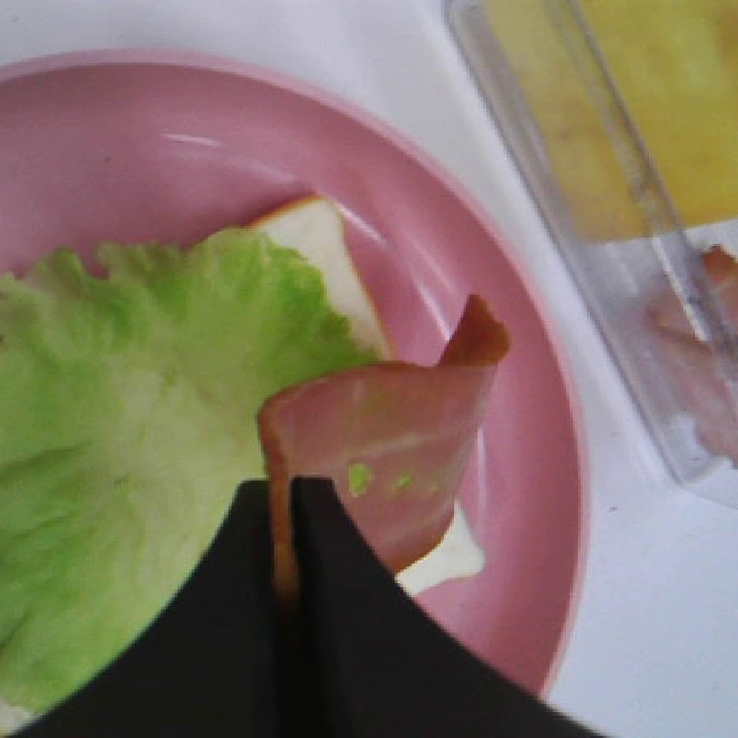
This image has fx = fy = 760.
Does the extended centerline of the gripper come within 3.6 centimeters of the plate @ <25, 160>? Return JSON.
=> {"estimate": false}
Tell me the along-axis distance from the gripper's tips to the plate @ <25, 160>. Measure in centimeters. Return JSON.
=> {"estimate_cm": 8.2}
